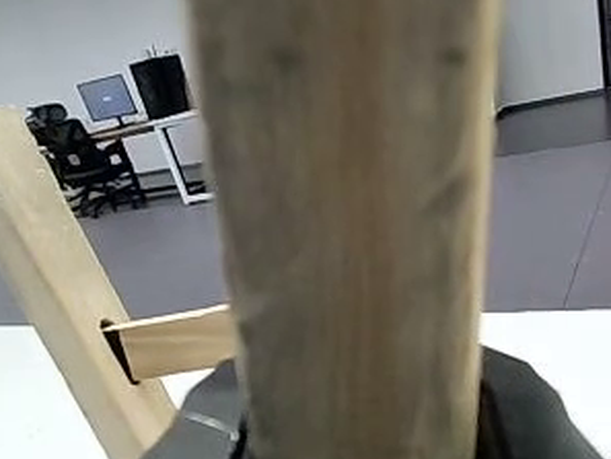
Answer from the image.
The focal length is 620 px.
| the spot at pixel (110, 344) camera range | 19.3 centimeters |
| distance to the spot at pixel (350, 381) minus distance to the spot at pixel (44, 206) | -12.0 centimeters |
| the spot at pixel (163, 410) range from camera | 21.0 centimeters |
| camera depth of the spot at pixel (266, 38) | 5.4 centimeters |
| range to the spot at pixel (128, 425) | 20.0 centimeters |
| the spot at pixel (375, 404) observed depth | 5.9 centimeters |
